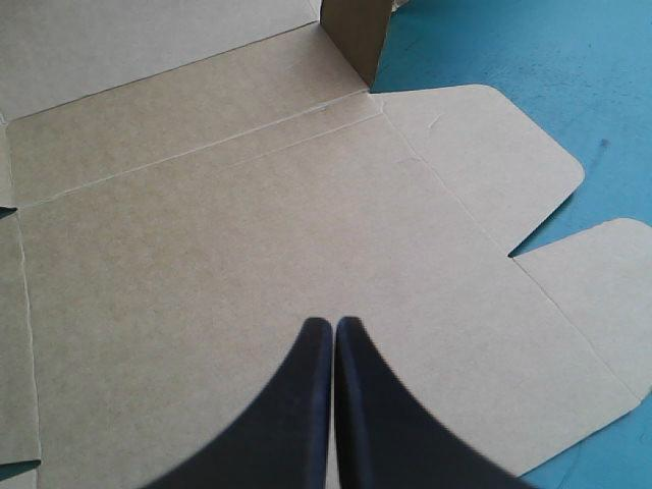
Does the spot at pixel 327,388 lie beyond 2 inches of the camera? Reply YES or NO.
YES
Estimate depth: the spot at pixel 48,68. Measure in inches. Roughly is fine. Don't use digits.
eighteen inches
How far into the scene is the spot at pixel 214,320, counting from the camera, in inches? Roughly is fine. Don't use digits.
twelve inches
